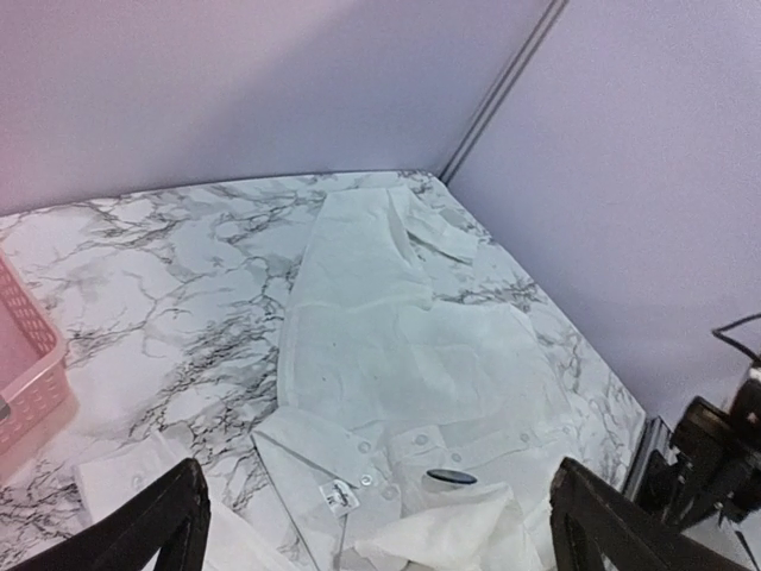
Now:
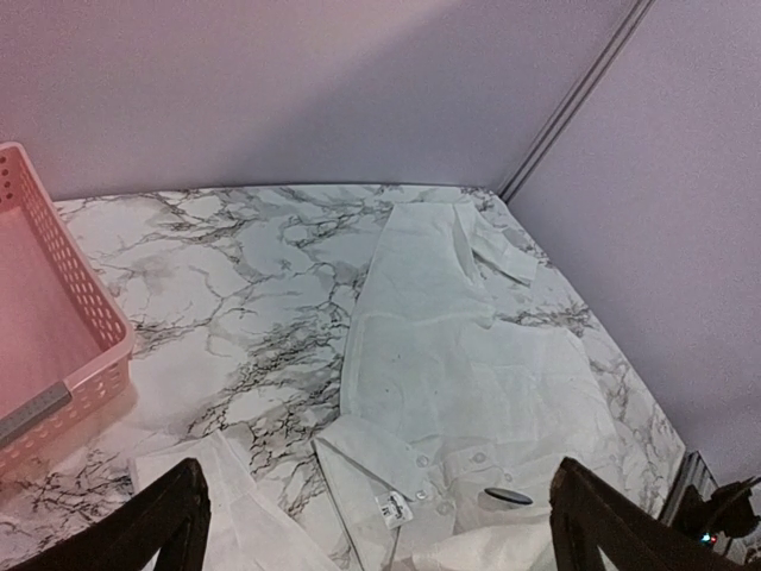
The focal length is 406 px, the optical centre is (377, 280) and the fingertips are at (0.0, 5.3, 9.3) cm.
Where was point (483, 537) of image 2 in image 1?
[426, 519]
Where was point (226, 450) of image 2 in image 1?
[166, 450]
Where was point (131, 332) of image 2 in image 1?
[62, 340]
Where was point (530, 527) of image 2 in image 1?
[475, 507]
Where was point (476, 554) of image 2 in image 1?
[420, 538]
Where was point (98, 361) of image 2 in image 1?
[31, 371]
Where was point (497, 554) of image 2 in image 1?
[441, 536]
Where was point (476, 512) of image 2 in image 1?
[421, 494]
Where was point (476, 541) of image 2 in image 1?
[419, 524]
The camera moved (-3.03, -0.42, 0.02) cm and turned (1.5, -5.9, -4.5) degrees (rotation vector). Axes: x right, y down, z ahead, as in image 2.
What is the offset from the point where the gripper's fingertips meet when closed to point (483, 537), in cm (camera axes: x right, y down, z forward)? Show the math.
Same point in image 1: (426, 519)
Lens distortion: too large to triangulate
Estimated depth ≈ 25.6 cm
Right of the camera ≈ 8.0 cm
Down from the camera ≈ 19.3 cm
From the fingertips = (right, down, depth) − fingertips = (8.0, 19.3, 25.6) − (0.0, 5.3, 9.3) = (8.0, 14.0, 16.3) cm
Is that point where the fingertips would close? no
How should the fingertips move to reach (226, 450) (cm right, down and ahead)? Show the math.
Same point in image 1: (166, 450)
Lens distortion: too large to triangulate
Estimated depth ≈ 28.6 cm
Right of the camera ≈ -11.8 cm
Down from the camera ≈ 13.4 cm
From the fingertips = (right, down, depth) − fingertips = (-11.8, 13.4, 28.6) − (0.0, 5.3, 9.3) = (-11.8, 8.1, 19.3) cm
Is that point where the fingertips would close? no
